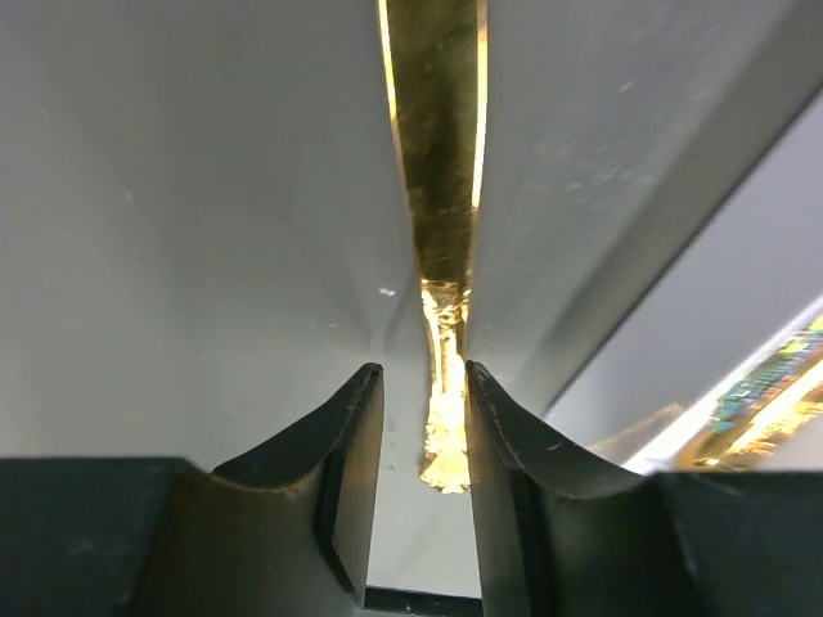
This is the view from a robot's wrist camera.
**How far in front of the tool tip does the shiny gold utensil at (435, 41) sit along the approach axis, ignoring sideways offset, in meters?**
0.020 meters from the fingertips.

